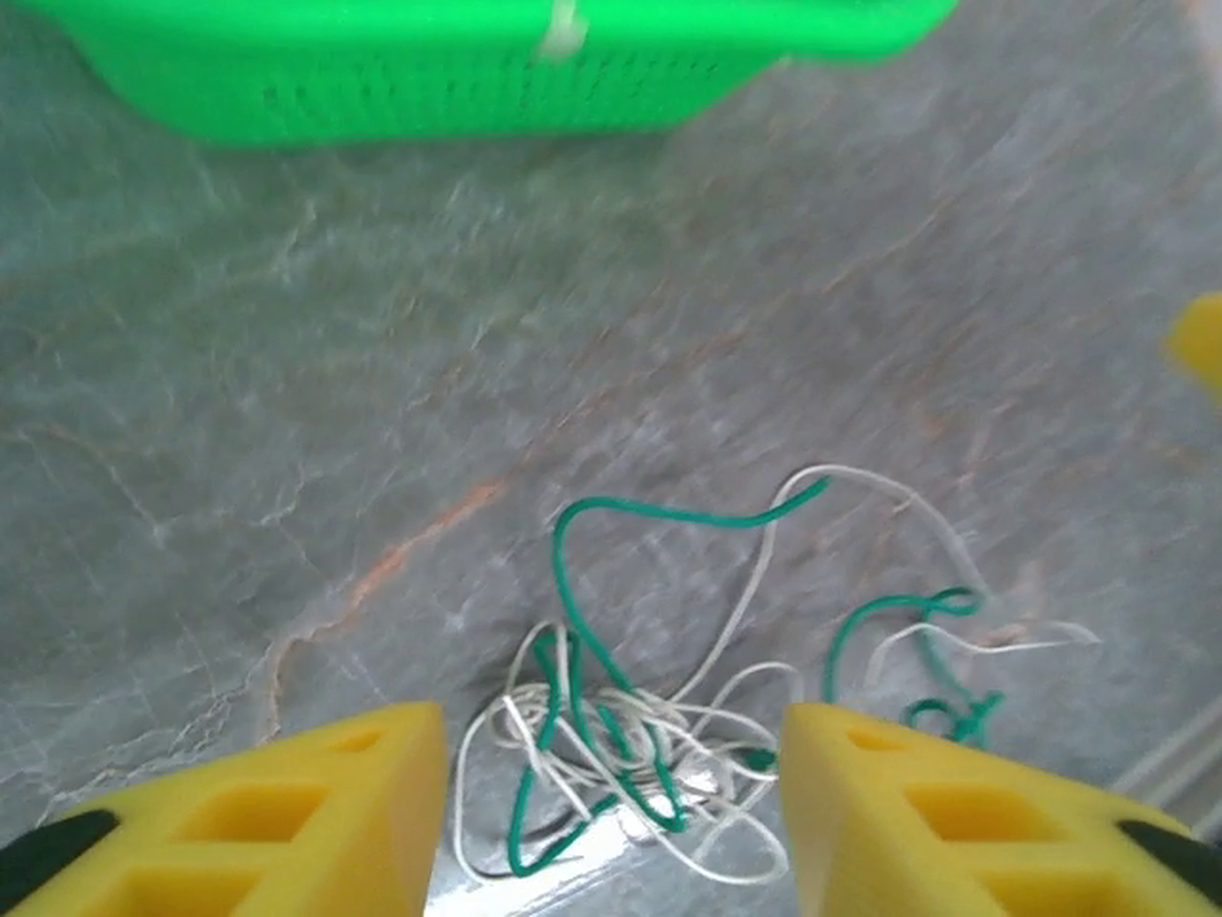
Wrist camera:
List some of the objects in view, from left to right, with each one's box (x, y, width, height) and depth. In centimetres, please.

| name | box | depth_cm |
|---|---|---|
| green plastic basket | [23, 0, 932, 143] | 15.7 |
| white string | [453, 464, 544, 422] | 23.7 |
| green string | [506, 478, 496, 399] | 29.5 |
| white string | [863, 621, 239, 67] | 32.2 |

